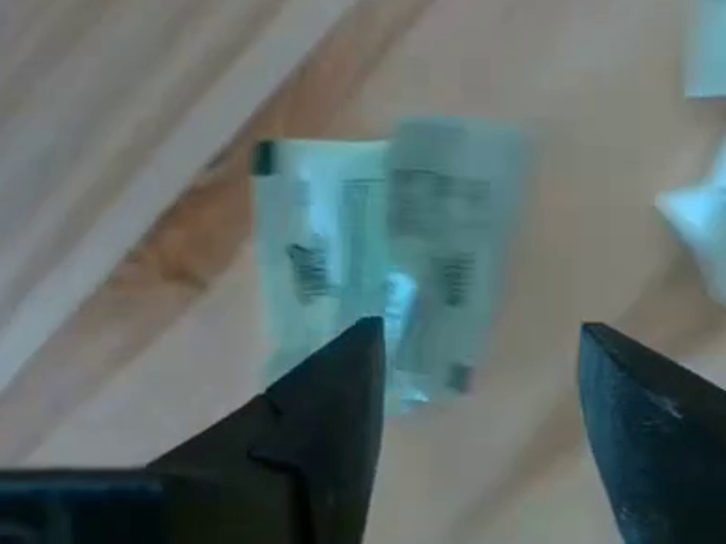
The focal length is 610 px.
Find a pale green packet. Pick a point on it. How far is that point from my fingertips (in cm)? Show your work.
Where the fingertips would meet: pixel (491, 354), depth: about 11.0 cm
Pale green packet: pixel (457, 157), depth: about 13.3 cm
Forward = object depth - fingertip depth = 13.3 - 11.0 = 2.3 cm
Right of the fingertips: about -0.5 cm
Down from the fingertips: about -3.9 cm
Distance = sqrt(forward^2 + right^2 + down^2) = sqrt(2.3^2 + (-0.5)^2 + (-3.9)^2) = 4.6 cm
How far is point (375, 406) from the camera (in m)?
0.094
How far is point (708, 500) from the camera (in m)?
0.066
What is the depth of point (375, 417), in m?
0.095
